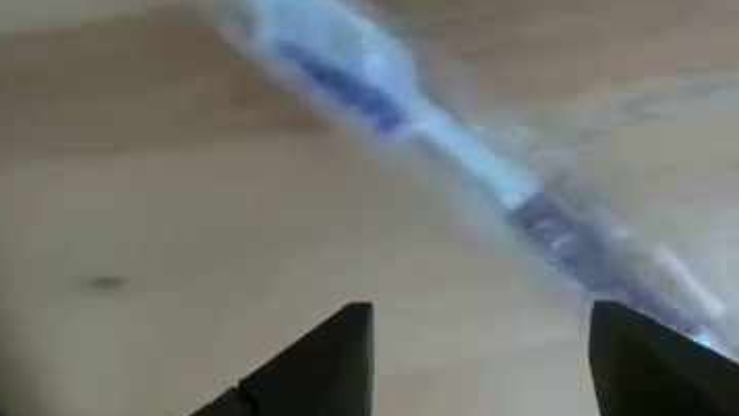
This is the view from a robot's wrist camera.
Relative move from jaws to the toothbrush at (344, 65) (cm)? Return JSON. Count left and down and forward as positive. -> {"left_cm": 2.3, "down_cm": -3.9, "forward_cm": 2.2}
